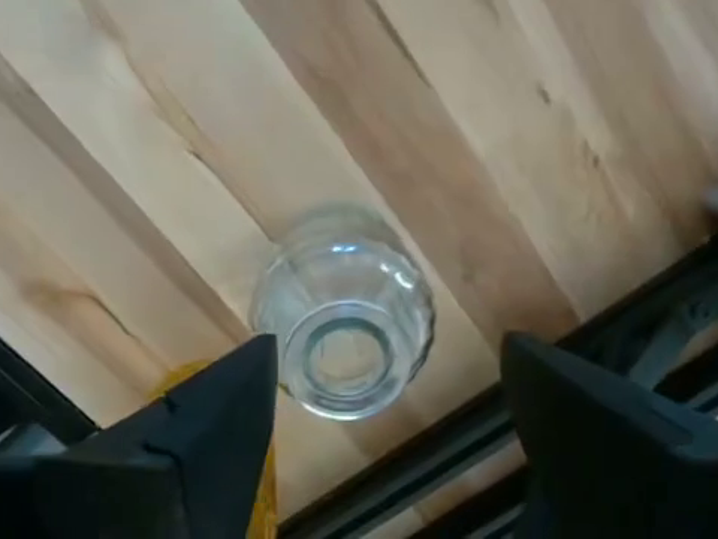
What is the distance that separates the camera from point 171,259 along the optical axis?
0.221m

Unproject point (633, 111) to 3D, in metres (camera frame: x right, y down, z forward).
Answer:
(0.120, -0.069, 0.216)

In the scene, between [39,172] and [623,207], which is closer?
[39,172]

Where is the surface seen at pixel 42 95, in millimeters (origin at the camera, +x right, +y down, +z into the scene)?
(-131, -72, 196)

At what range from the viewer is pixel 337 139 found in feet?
0.690

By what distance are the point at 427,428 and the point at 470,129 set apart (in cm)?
15.4

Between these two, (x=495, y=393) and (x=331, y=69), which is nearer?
(x=331, y=69)

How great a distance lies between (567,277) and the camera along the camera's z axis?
238mm

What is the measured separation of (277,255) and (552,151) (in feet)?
0.434

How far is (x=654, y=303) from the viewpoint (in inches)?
9.03

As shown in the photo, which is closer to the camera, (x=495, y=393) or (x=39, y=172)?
(x=39, y=172)

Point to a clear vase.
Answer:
(344, 330)

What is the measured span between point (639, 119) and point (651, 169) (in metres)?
0.024

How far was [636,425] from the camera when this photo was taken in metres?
0.064

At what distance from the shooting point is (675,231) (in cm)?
23.5

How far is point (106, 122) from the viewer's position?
7.91 inches

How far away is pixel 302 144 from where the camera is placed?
0.688 ft

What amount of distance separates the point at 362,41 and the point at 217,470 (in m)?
0.179
